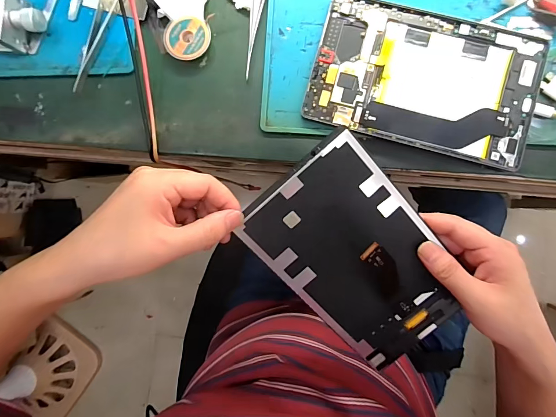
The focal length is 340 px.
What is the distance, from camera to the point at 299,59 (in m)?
0.325

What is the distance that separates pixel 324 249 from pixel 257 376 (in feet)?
0.557

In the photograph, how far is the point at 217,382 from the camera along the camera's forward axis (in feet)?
1.183

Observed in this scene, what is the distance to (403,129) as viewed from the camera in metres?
0.308

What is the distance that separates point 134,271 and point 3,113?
0.264 meters

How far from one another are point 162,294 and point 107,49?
36.71 inches

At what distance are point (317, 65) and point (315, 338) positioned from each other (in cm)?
30.6

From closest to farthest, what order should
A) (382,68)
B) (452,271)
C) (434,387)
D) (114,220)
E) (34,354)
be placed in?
(114,220) < (452,271) < (382,68) < (434,387) < (34,354)

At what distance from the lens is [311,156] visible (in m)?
0.264

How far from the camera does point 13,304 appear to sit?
24.8 cm

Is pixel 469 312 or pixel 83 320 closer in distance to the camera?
pixel 469 312

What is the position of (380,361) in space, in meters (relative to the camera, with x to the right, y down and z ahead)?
(0.097, 0.143, 0.316)

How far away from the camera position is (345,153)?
26.3 cm

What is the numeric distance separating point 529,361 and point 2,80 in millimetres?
557

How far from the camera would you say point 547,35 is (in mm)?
294

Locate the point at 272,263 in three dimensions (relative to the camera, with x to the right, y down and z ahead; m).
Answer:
(-0.004, 0.046, 0.288)

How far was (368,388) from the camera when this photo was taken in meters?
0.371

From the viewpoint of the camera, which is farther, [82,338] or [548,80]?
[82,338]

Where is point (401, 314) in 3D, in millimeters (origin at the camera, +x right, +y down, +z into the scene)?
(113, 96, 301)

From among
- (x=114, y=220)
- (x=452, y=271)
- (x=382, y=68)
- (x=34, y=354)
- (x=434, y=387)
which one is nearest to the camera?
(x=114, y=220)

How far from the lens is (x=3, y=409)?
300 mm

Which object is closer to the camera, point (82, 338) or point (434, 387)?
point (434, 387)

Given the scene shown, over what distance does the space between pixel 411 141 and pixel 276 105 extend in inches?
5.26
